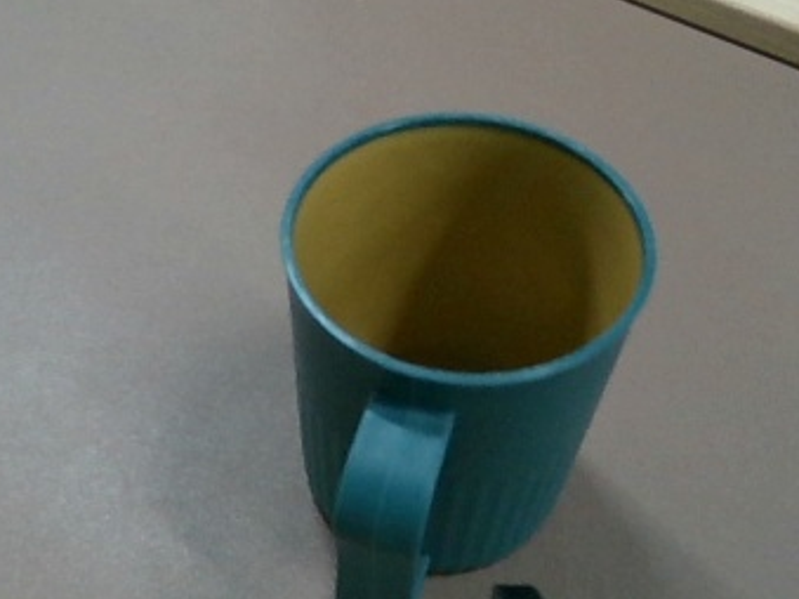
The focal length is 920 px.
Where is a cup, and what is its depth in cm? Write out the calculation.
Location: (470, 260)
Edge pixels: (455, 114), (499, 560)
Span in pixels = √((499 - 455)² + (560 - 114)²) = 448 px
Real span ≈ 11.8 cm
Depth = focal length × real span / span in pixels = 920 × 11.8 / 448 = 24.2 cm
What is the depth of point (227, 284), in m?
0.32
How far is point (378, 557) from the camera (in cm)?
18.8
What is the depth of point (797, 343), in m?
0.29
